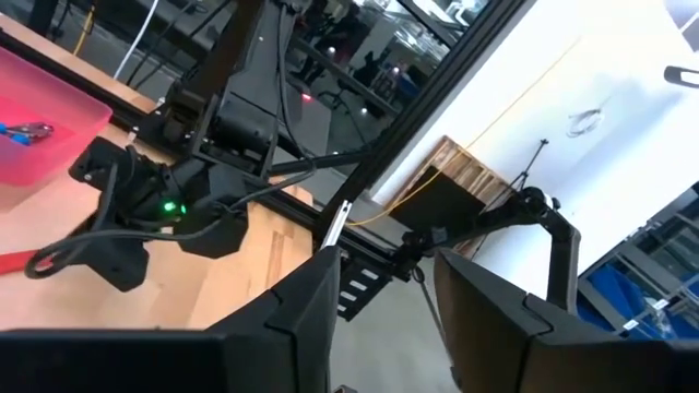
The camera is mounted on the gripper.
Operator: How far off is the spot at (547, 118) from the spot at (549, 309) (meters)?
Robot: 3.63 metres.
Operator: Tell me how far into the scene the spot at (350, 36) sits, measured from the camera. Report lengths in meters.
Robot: 3.38 metres.
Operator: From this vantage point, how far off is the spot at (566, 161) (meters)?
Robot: 3.31 metres.
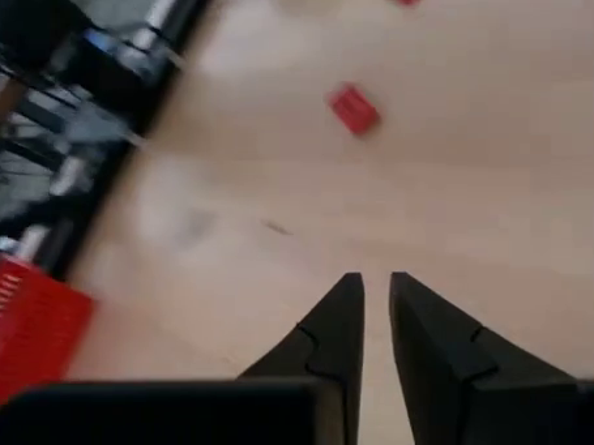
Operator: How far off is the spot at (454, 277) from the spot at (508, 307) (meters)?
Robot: 0.03 metres.
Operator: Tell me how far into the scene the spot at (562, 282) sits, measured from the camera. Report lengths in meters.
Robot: 0.16 metres.
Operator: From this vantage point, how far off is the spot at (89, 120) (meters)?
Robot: 0.55 metres.
